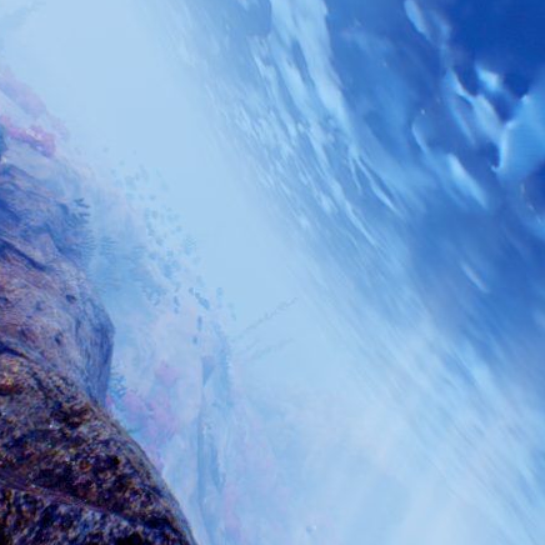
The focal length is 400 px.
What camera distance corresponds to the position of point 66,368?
395cm

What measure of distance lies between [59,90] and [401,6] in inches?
1807

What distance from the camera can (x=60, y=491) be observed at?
1.76m

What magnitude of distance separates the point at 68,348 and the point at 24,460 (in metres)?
2.63

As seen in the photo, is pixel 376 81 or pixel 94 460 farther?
pixel 376 81

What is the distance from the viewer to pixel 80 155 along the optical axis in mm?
25611

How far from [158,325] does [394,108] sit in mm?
15996

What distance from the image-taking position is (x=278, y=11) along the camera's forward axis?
14689 mm

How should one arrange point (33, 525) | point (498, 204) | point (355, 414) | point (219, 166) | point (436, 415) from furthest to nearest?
point (219, 166)
point (355, 414)
point (436, 415)
point (498, 204)
point (33, 525)

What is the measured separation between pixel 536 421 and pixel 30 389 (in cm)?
1686

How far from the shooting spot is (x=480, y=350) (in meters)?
15.5

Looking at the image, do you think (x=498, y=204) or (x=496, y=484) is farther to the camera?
(x=496, y=484)

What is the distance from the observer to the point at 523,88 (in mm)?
7635

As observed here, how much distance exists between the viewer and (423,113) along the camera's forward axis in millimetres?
10583

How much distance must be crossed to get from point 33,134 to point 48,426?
41.4 ft

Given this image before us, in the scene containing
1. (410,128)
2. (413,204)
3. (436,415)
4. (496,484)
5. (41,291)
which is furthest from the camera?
(436,415)

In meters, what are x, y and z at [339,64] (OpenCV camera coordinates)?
(2.10, -6.68, 12.92)

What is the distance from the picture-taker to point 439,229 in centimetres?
1317

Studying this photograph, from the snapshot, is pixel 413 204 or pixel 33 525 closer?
pixel 33 525

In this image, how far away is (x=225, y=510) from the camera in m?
18.7

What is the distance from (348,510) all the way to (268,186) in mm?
32500

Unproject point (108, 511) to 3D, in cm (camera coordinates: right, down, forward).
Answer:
(-71, 103, 168)

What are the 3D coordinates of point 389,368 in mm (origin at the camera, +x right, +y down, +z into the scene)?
(8888, 7369, 31678)
